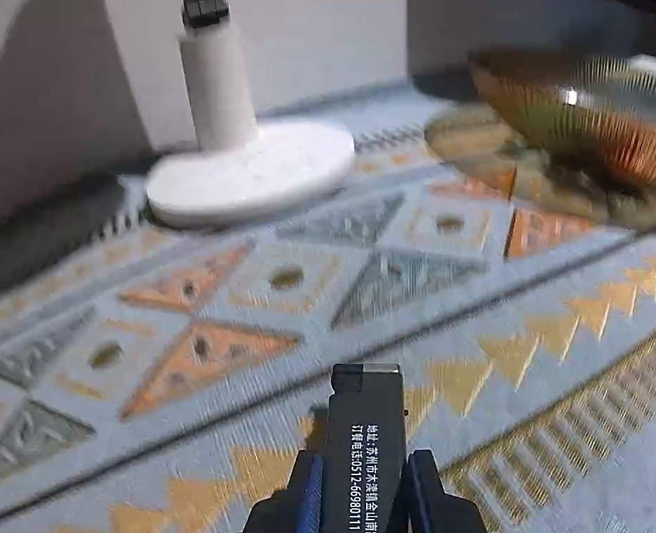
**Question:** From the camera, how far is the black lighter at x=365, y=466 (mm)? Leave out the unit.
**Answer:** 107

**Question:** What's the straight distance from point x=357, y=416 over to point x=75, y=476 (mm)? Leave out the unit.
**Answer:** 117

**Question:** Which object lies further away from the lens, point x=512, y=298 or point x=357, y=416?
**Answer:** point x=512, y=298

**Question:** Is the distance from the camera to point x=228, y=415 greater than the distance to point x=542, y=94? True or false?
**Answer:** False

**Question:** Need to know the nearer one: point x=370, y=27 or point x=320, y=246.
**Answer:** point x=320, y=246

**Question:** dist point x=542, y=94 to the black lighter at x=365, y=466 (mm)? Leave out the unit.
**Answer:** 240

